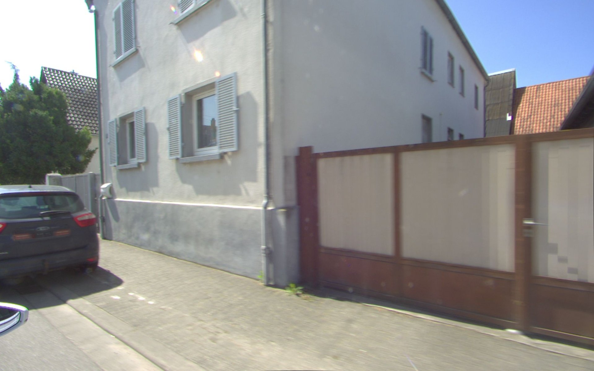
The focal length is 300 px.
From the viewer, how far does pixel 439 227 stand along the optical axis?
3.32 m

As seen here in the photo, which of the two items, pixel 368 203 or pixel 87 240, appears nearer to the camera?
pixel 368 203

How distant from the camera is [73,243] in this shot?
4972mm

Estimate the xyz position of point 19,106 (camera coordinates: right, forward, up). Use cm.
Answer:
(-1333, 1460, 390)

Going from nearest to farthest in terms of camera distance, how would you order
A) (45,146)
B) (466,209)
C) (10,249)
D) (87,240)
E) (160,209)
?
(466,209), (10,249), (87,240), (160,209), (45,146)

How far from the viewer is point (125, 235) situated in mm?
7824

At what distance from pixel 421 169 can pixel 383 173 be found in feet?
1.44

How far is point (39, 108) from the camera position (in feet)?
49.8

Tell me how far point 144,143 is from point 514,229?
22.9 feet

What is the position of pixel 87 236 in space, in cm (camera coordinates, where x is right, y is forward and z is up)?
(-359, 519, -75)

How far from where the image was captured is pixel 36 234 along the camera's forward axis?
4.60 metres

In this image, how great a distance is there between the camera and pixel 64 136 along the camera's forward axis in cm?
1557

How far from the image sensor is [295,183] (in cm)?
447

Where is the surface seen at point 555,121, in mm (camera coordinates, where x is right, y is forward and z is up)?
(18886, 22201, 4889)

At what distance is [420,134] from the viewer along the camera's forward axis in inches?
335

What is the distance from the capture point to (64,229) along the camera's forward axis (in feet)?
15.8

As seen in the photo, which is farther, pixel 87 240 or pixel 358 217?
pixel 87 240

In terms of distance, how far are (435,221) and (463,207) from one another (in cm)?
32

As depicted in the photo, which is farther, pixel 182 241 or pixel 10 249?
pixel 182 241

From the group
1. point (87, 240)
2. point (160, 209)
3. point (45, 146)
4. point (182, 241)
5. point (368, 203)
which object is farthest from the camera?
point (45, 146)

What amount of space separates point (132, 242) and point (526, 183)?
795 centimetres

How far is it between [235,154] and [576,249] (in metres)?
4.29

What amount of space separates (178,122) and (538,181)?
5693 millimetres
